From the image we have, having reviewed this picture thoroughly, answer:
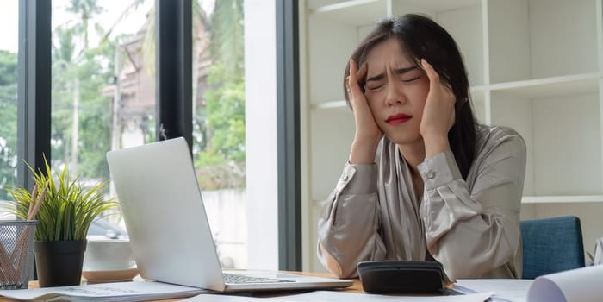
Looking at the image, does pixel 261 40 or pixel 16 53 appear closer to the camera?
pixel 16 53

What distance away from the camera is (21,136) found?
6.72 feet

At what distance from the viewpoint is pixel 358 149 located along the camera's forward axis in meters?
1.80

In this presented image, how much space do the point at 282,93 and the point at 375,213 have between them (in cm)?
134

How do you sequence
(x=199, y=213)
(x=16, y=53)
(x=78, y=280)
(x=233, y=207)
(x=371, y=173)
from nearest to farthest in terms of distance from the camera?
(x=199, y=213)
(x=78, y=280)
(x=371, y=173)
(x=16, y=53)
(x=233, y=207)

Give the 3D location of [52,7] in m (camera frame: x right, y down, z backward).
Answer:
(-0.75, -0.43, -2.11)

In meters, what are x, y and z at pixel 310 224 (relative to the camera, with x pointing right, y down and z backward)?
(0.04, 0.31, -2.96)

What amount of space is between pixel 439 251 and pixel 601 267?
0.75 metres

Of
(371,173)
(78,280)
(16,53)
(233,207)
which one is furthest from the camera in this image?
(233,207)

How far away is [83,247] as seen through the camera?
136 cm

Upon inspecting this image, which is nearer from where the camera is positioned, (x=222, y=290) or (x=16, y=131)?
(x=222, y=290)

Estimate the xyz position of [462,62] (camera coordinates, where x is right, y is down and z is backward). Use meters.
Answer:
(0.42, -0.23, -1.86)

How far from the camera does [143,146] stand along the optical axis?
4.07ft

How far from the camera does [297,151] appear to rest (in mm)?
2969

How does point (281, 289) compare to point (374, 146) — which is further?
point (374, 146)

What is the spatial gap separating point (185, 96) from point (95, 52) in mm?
8246

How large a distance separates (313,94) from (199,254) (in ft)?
6.51

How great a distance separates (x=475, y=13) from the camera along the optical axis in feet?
9.40

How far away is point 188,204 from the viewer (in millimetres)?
1095

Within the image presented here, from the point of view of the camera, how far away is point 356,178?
1.76 meters

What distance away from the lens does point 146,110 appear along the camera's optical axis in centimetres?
1009

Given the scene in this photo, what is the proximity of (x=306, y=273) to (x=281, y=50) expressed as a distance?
63.7 inches

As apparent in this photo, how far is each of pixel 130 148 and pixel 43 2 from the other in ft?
3.30
